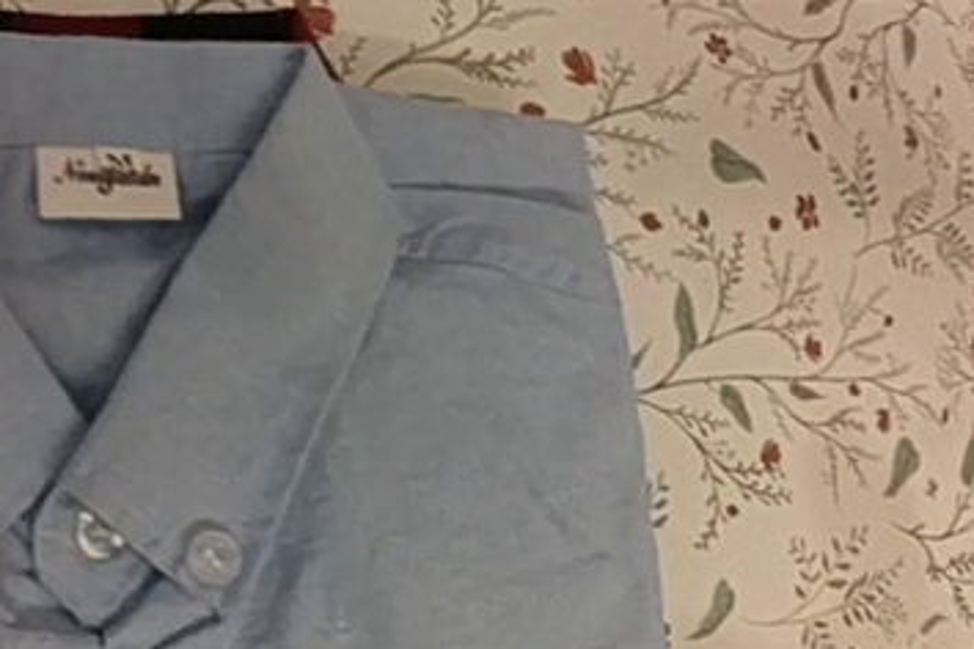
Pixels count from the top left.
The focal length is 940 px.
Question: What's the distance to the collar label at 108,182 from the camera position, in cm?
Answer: 20.7 centimeters from the camera.

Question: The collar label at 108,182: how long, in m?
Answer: Looks like 0.033 meters.

